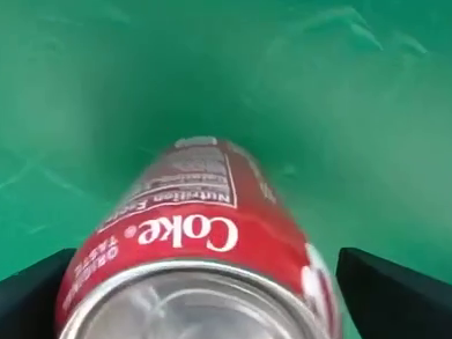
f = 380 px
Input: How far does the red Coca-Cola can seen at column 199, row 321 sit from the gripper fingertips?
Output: 3.7 cm
